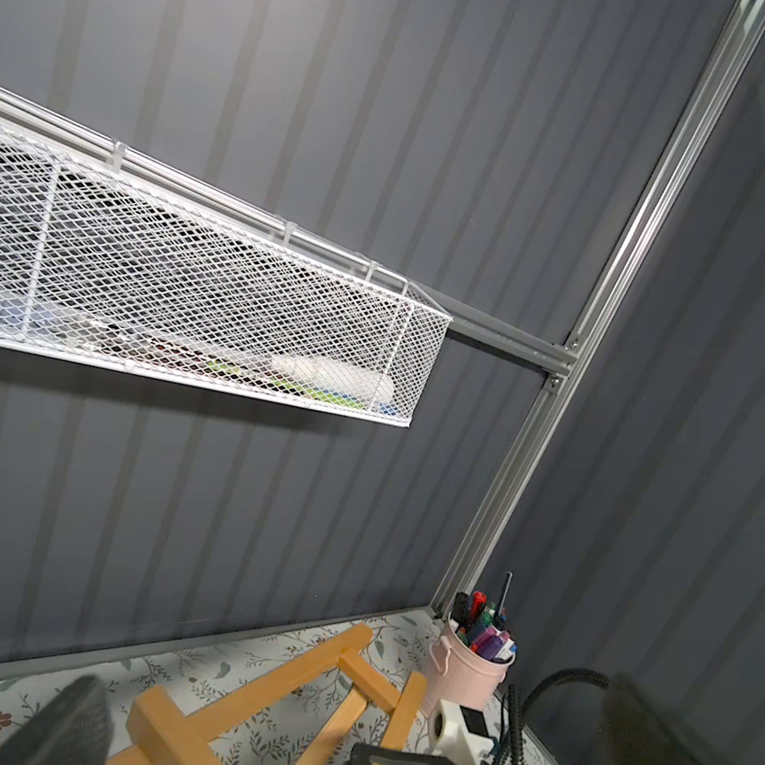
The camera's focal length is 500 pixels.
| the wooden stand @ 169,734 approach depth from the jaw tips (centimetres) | 14.0 |
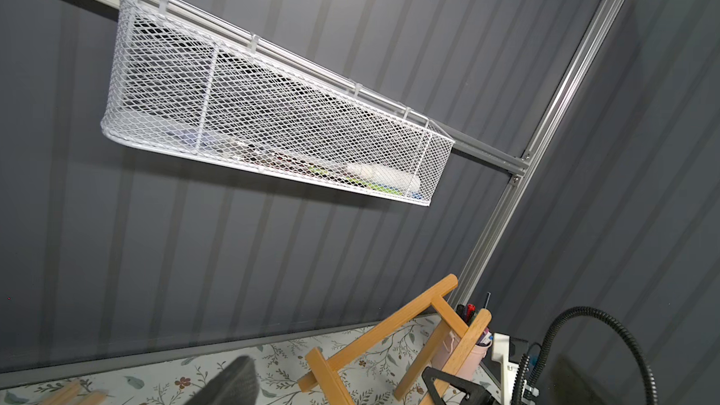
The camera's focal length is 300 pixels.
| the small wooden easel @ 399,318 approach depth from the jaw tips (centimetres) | 25.8 |
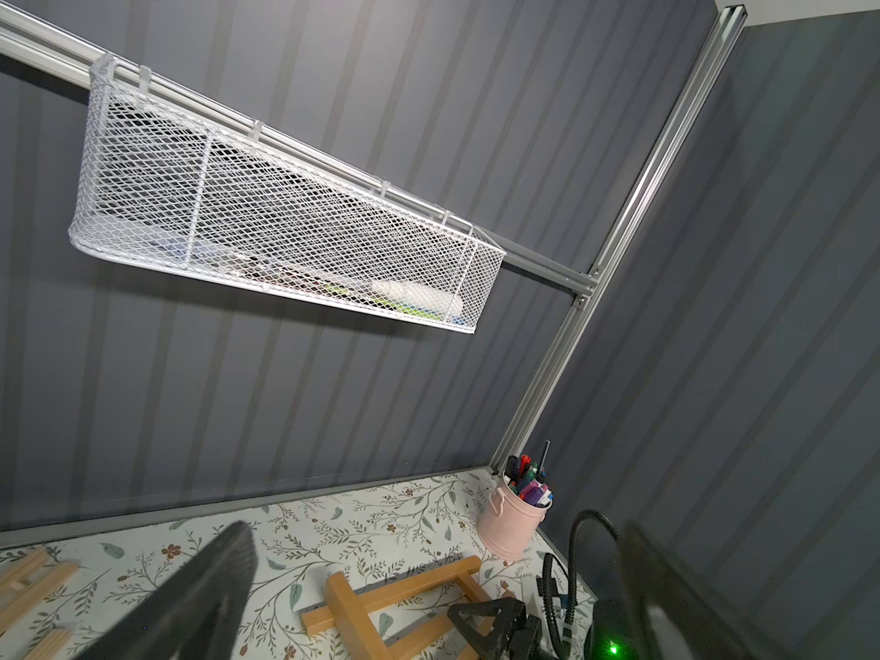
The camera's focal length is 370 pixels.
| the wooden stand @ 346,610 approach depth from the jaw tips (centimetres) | 17.2 |
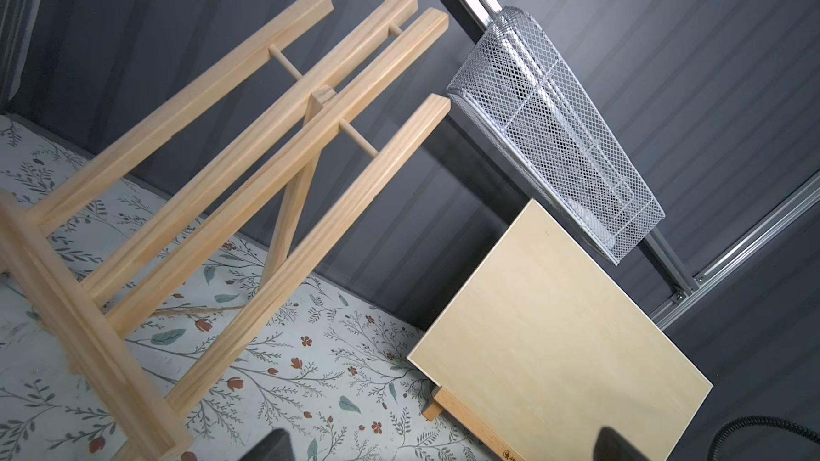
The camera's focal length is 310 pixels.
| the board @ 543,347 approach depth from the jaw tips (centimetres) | 31.4 |
